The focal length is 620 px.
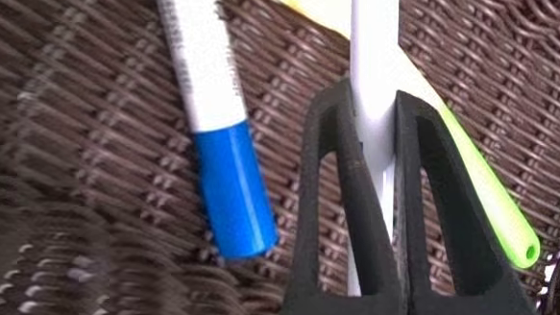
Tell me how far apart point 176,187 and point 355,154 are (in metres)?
0.099

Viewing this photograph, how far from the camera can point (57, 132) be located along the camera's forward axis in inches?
7.08

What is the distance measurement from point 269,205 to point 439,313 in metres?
0.110

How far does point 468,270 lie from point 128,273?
0.345 ft

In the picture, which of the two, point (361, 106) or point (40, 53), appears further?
point (40, 53)

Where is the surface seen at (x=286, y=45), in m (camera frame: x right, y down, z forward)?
(0.002, -0.037, 0.201)

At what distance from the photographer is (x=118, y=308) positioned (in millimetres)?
153

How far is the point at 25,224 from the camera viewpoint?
0.530ft

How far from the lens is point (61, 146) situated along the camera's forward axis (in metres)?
0.181

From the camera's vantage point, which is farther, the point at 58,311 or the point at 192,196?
the point at 192,196

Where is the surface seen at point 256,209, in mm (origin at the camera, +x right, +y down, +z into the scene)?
(-6, 15, 179)

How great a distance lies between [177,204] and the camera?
0.637 feet

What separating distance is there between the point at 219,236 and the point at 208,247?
0.019m

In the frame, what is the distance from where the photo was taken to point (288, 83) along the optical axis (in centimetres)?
20.2

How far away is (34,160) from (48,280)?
0.146 feet

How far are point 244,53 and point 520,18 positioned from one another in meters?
0.105

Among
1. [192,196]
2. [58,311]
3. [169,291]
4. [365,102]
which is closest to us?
[365,102]

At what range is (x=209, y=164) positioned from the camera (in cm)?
17.7

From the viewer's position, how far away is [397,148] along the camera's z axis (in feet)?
0.359

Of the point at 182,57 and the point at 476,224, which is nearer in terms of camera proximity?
the point at 476,224

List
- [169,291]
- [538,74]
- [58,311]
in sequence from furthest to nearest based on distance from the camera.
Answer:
[538,74]
[169,291]
[58,311]

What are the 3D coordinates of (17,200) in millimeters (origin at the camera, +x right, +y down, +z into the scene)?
(-69, 11, 169)

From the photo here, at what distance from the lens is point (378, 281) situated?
0.083 metres
